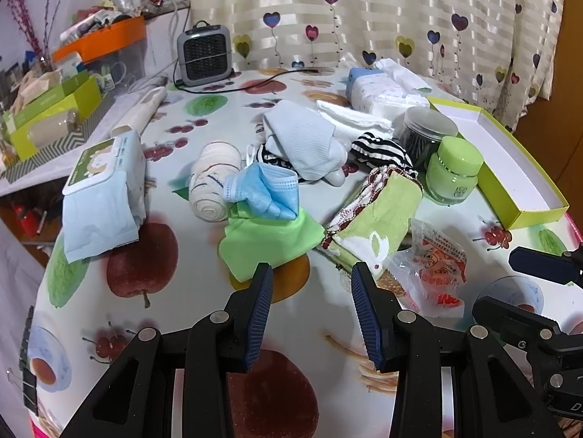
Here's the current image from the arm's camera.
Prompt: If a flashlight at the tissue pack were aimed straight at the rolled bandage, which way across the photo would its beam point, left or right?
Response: left

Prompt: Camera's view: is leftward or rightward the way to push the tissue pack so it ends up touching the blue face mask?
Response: leftward

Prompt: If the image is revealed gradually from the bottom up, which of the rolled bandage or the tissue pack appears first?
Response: the rolled bandage

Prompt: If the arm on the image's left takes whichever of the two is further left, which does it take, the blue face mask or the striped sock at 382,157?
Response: the blue face mask

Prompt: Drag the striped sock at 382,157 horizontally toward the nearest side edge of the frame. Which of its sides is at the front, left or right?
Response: right

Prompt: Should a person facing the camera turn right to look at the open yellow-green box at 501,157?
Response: no

